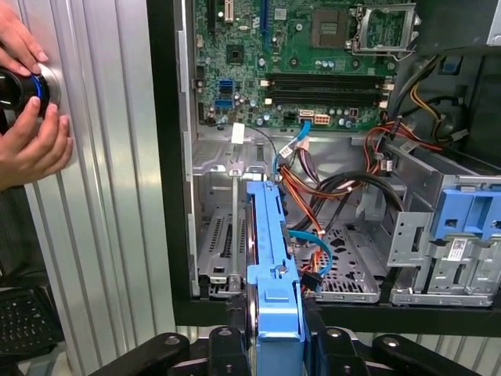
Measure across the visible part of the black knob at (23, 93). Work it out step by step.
Real span ≈ 4.2 cm
Edges: (20, 111), (26, 77)
Span in the image = √((26 − 20)² + (111 − 77)²) = 35 px
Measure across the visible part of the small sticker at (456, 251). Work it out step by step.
Real span ≈ 2.4 cm
Edges: (454, 260), (461, 238)
Span in the image = √((461 − 454)² + (260 − 238)²) = 23 px
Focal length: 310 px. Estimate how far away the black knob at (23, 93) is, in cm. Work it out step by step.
Distance from the camera = focal length × real span / span in the image = 310 × 4.2 / 35 = 37.2 cm
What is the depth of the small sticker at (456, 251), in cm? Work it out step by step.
Distance from the camera = focal length × real span / span in the image = 310 × 2.4 / 23 = 32.3 cm
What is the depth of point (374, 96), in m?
0.383
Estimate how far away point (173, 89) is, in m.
0.242
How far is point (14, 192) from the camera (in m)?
1.460
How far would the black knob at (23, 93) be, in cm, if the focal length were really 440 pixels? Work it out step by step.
Distance from the camera = focal length × real span / span in the image = 440 × 4.2 / 35 = 52.8 cm
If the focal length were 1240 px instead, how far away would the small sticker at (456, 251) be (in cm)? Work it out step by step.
Distance from the camera = focal length × real span / span in the image = 1240 × 2.4 / 23 = 129.4 cm
